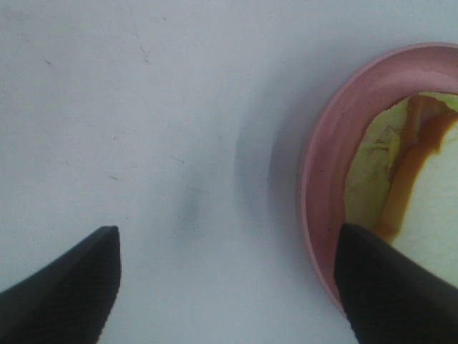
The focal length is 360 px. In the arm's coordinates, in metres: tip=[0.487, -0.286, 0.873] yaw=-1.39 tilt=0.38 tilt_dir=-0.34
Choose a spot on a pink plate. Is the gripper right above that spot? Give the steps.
Pink plate: pixel (409, 69)
Spot straight below the gripper: (189, 197)
Gap right in the image ≈ 0.150 m
Gap up in the image ≈ 0.088 m
Image right, in the arm's axes = (cos(yaw), sin(yaw)) = (cos(-1.39), sin(-1.39)) = (0.180, -0.984)
Image up, in the arm's axes = (-sin(yaw), cos(yaw)) = (0.984, 0.180)
Move = gap right × image right + gap up × image up = 0.150 × (0.180, -0.984) + 0.088 × (0.984, 0.180) = (0.114, -0.132) m
Target = tip + move = (0.487, -0.286) + (0.114, -0.132) = (0.601, -0.418) m
Length of the move = √(0.114² + (-0.132)²) = 0.174 m
Lined up (within 0.02 m)? 0.174 ≥ 0.02, so no
